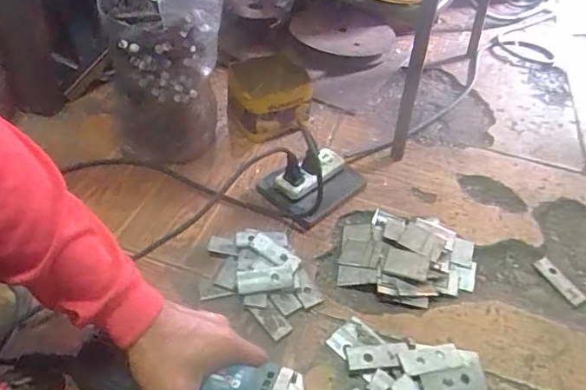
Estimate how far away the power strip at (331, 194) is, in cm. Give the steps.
Edges: (255, 186), (365, 186)
Actual span ≈ 15.7 cm
Apparent span = 365 - 255 = 110 px
Focal length ≈ 500 px
Distance = focal length · actual span / apparent span = 500 · 15.7 / 110 = 71.4 cm
